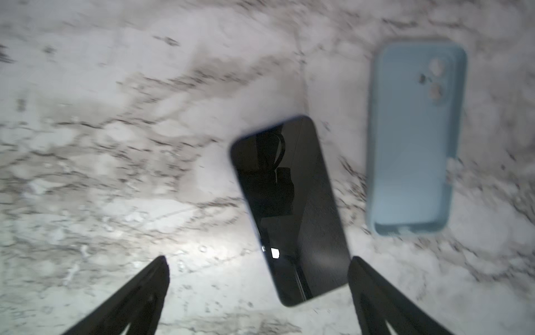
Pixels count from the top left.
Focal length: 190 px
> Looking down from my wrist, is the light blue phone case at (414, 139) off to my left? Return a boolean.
False
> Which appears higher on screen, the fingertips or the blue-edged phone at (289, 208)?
In the picture, the blue-edged phone at (289, 208) appears higher than the fingertips.
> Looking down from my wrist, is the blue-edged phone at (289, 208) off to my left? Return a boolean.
False
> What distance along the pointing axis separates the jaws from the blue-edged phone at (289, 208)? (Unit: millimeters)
Around 59 mm forward.
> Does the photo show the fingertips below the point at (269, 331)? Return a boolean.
False.
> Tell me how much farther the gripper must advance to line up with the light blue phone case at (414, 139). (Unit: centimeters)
Approximately 9.2 cm.
